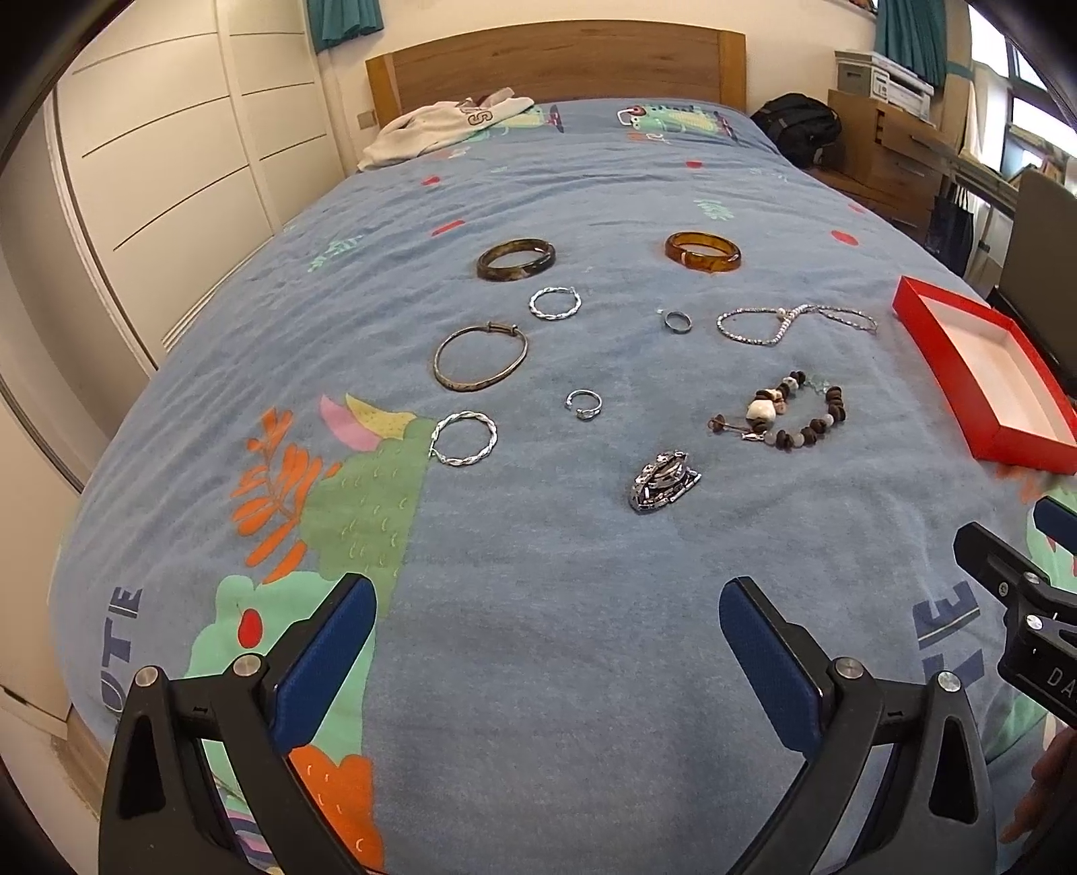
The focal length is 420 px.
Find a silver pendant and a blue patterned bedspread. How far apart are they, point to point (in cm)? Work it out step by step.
Silver pendant: at (667, 478), depth ~ 20.8 cm
Blue patterned bedspread: at (547, 703), depth ~ 14.8 cm
Gap across the image ~ 10.9 cm
Depth gap = 20.8 - 14.8 = 6.0 cm
Straight-line distance = sqrt(gap across the image**2 + depth gap**2) = sqrt(10.9**2 + 6.0**2) = 12.4 cm
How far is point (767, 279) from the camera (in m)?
0.318
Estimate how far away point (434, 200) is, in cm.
55.9
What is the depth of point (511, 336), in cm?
29.1
